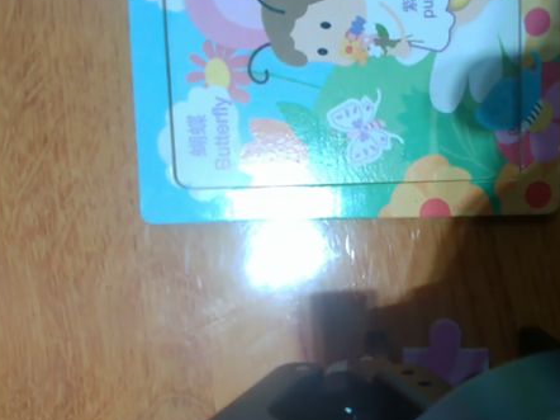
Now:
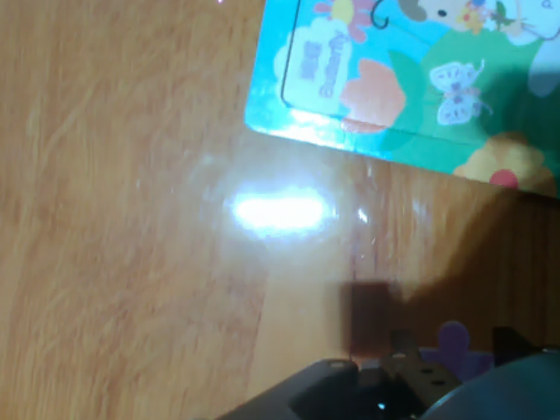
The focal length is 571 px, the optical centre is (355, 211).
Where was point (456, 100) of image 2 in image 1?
[362, 138]
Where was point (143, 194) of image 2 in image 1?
[58, 321]
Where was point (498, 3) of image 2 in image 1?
[378, 26]
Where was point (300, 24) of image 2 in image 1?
[176, 100]
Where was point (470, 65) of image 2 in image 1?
[367, 98]
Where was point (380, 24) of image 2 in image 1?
[261, 79]
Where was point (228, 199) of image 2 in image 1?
[149, 303]
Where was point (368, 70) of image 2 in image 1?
[261, 129]
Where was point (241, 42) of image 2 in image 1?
[120, 134]
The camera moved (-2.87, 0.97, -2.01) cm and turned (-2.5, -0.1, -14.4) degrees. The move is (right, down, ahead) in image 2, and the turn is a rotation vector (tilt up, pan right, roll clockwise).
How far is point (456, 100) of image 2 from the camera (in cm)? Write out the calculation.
Same point in image 1: (362, 138)
Lens distortion: small
Without the rotation = (362, 138) rotated by (2.5, 0.1, 14.4) degrees = (384, 117)
Disparity in x = 384 − 456 = -72 px
Pixels from centre = 384 − 355 = 29 px
Depth = (focal length × move right − pixels from centre × move ahead) / disparity = (571 × (-2.87) − 29 × (-2.01)) / (-72) = (-1638.77 − (-58.29)) / (-72) = -1580.48 / (-72) = 22.0 cm
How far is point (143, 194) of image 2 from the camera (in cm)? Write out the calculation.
Same point in image 1: (58, 321)
Lens distortion: small
Without the rotation = (58, 321) rotated by (2.5, 0.1, 14.4) degrees = (46, 219)
Disparity in x = 46 − 143 = -97 px
Pixels from centre = 46 − 355 = -309 px
Depth = (focal length × move right − pixels from centre × move ahead) / disparity = (571 × (-2.87) − (-309) × (-2.01)) / (-97) = (-1638.77 − 621.09) / (-97) = -2259.86 / (-97) = 23.3 cm
